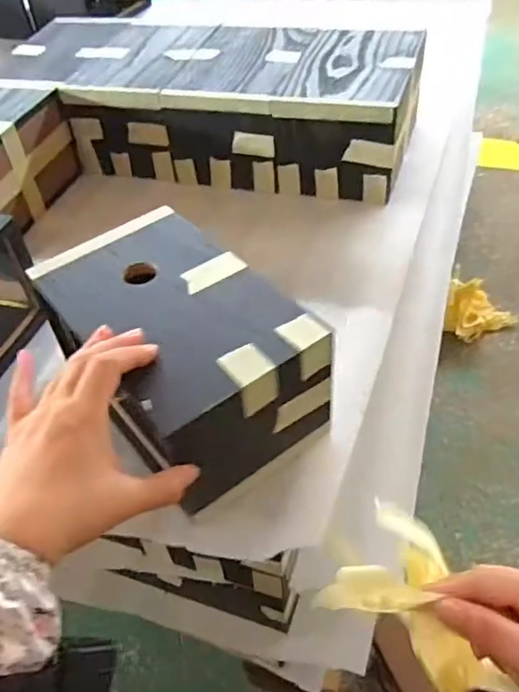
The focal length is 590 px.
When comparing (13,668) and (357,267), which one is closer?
(13,668)

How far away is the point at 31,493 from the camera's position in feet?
1.013

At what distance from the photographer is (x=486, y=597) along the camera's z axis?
12.73 inches

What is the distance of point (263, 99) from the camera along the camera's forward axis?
0.650m

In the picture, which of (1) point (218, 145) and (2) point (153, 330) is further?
(1) point (218, 145)

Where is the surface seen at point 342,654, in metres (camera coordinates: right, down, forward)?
(0.082, 0.303, 0.570)

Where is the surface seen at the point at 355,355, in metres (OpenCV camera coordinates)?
(0.085, 0.009, 0.528)

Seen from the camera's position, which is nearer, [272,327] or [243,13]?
[272,327]

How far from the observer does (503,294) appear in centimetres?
132.7

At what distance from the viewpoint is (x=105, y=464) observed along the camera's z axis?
33.0cm

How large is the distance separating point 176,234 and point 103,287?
8.5 centimetres

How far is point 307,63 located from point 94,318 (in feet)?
1.487

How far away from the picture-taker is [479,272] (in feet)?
4.459

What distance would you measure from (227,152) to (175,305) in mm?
349

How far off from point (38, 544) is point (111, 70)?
0.632 metres

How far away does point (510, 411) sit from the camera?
45.04 inches

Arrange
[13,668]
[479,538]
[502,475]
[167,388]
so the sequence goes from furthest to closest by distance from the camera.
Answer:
[502,475], [479,538], [167,388], [13,668]

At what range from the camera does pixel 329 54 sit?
2.354ft

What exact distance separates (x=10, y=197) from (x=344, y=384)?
447 millimetres

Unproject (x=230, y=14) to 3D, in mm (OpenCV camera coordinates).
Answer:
(-62, -694, 1284)

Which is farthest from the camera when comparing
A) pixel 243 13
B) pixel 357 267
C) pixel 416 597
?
pixel 243 13

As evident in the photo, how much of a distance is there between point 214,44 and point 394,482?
1.930 ft

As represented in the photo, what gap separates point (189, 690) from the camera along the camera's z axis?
2.535 ft
